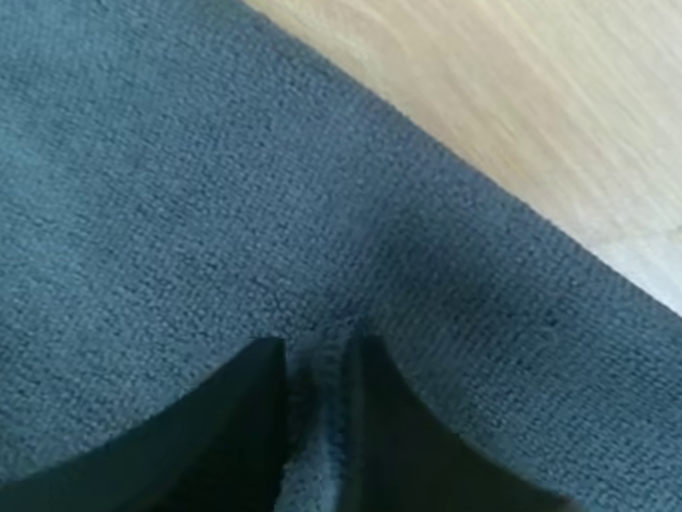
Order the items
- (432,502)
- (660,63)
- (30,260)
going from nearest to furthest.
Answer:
(432,502) → (660,63) → (30,260)

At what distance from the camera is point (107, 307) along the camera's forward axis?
139 mm

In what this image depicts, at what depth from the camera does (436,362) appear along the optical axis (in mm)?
124

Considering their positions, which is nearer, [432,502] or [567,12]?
[432,502]

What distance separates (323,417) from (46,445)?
68 millimetres

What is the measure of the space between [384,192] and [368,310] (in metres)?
0.03

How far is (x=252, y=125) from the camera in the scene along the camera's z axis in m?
0.13

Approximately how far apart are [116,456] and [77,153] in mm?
83

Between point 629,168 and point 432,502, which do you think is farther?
point 629,168

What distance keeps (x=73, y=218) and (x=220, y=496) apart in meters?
0.08

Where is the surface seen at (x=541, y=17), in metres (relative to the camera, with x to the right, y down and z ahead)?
(0.045, -0.053, 0.122)

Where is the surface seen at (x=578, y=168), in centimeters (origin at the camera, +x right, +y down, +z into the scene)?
(5.3, -1.9, 12.3)

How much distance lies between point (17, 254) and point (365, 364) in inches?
3.59

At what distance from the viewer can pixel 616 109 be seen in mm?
120

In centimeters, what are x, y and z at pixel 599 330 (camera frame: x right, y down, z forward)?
(5.3, 1.5, 11.5)

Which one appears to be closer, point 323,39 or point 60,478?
point 60,478

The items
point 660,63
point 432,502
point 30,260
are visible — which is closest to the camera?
point 432,502

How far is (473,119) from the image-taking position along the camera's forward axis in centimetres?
12.7

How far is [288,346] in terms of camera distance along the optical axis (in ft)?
0.43

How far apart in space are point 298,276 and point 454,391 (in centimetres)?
4.2

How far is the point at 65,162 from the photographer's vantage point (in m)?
0.14

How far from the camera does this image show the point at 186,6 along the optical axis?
12.3cm

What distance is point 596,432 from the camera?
0.385ft
